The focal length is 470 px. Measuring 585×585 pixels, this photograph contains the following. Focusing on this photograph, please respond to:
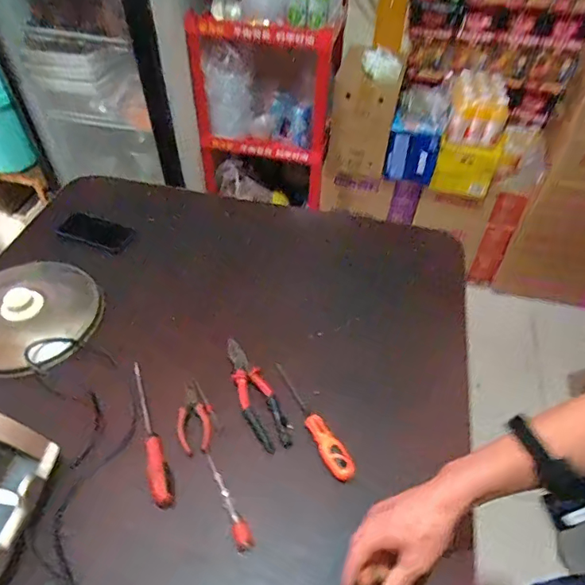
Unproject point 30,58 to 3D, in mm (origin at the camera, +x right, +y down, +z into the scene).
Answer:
(-825, -737, 1480)

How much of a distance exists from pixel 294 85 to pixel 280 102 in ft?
0.25

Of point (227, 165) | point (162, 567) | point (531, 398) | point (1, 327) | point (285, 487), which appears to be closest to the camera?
point (162, 567)

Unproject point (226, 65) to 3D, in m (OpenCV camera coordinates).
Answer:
(-0.201, -0.686, 1.420)

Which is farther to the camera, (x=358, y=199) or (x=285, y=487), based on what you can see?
(x=358, y=199)

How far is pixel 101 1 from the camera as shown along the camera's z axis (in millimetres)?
1272

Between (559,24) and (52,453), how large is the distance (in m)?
1.60

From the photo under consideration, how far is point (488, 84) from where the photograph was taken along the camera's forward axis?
141.9cm

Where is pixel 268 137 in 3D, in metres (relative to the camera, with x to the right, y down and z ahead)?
(-0.083, -0.528, 1.605)

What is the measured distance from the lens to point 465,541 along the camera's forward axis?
603 millimetres

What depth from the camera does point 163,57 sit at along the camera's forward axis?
1.34 metres

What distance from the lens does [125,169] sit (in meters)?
1.73

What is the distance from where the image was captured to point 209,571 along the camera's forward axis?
61.1 cm

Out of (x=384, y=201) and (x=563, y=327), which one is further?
(x=384, y=201)

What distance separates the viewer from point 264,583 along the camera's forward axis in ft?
1.97

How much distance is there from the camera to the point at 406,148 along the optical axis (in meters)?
1.45

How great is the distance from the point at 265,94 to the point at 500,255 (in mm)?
1040

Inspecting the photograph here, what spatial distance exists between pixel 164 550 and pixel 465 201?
4.749ft

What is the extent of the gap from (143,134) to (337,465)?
137.6cm

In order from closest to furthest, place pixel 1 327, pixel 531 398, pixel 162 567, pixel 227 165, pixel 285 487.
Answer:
pixel 162 567, pixel 285 487, pixel 1 327, pixel 531 398, pixel 227 165

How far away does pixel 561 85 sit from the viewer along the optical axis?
142.3 cm

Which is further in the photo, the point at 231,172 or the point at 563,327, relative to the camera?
the point at 231,172

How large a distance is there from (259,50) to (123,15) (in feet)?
1.24
